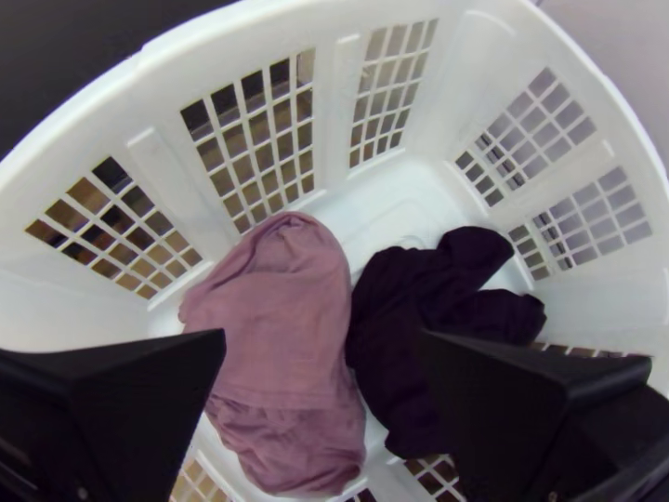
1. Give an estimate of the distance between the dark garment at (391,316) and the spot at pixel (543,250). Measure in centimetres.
21.2 centimetres
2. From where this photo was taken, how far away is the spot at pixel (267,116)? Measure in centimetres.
22.6 centimetres
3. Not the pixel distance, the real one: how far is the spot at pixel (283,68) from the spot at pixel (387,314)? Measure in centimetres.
22.7 centimetres
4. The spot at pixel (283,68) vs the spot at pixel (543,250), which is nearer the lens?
The spot at pixel (283,68)
